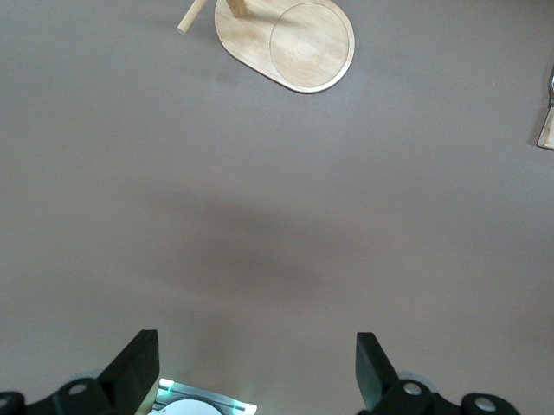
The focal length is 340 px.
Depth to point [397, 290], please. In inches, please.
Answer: 23.3 in
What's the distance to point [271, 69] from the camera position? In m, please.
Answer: 0.515 m
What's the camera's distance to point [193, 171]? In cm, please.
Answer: 55.7 cm
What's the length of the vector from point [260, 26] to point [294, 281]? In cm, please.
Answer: 41.7 cm
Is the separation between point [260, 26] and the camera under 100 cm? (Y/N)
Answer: Y
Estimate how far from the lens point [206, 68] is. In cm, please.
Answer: 52.3 cm
